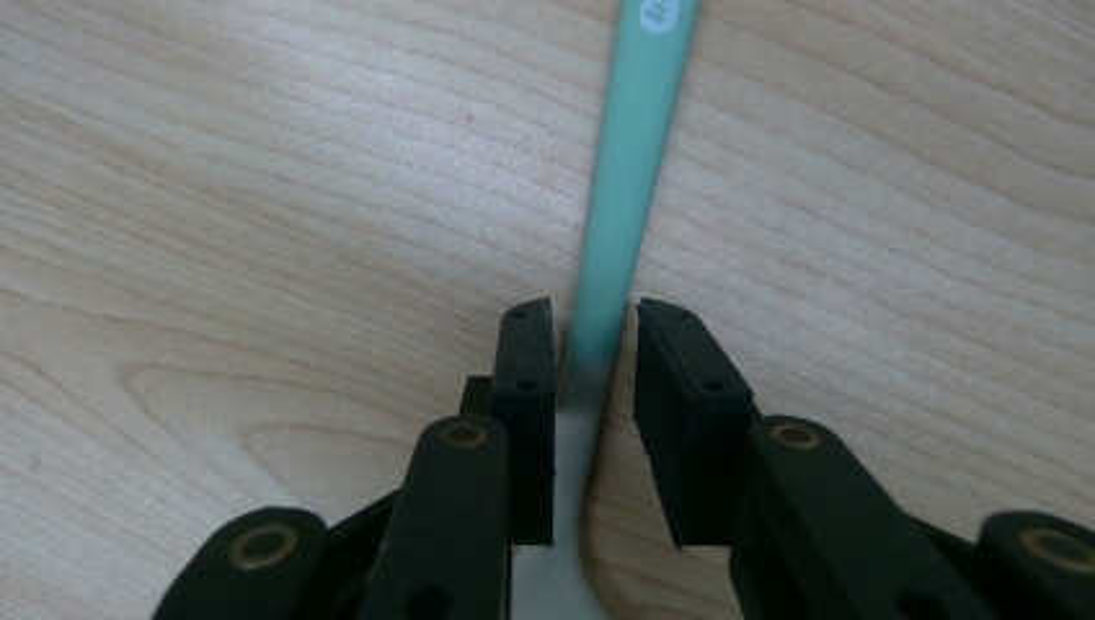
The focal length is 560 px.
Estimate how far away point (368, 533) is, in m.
0.063
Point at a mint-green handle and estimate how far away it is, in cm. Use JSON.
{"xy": [652, 50], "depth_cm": 10.6}
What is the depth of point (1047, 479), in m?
0.113
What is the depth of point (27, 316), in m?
0.116
